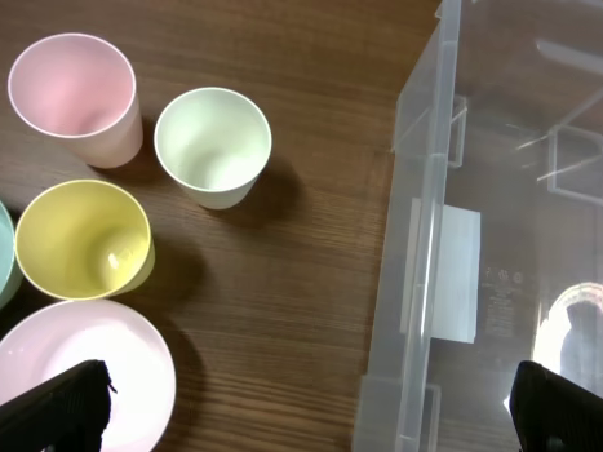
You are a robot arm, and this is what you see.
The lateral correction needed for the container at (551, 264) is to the right.
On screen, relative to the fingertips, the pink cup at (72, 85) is higher.
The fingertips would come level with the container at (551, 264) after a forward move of 280 mm.
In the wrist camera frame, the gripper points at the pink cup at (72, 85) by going up.
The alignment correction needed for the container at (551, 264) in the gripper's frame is 232 mm to the right and 132 mm down.
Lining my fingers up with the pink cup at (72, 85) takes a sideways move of 184 mm to the left.
